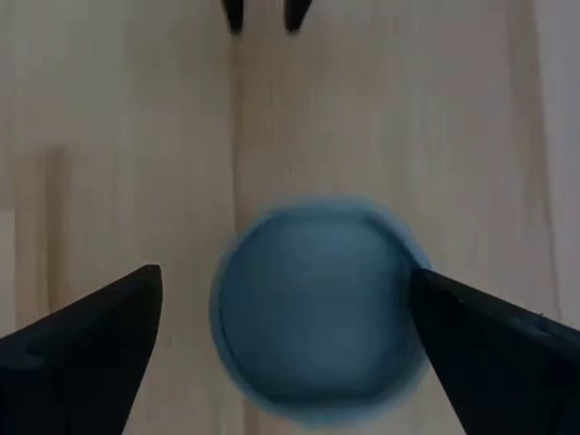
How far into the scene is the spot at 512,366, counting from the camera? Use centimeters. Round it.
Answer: 7 cm.
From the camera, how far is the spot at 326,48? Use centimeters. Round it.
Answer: 17 cm.
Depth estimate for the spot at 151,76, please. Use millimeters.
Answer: 163 mm.
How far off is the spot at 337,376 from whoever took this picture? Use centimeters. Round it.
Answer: 11 cm.
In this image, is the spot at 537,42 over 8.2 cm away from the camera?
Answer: Yes.
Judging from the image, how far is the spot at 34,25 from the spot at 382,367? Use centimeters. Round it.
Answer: 19 cm.
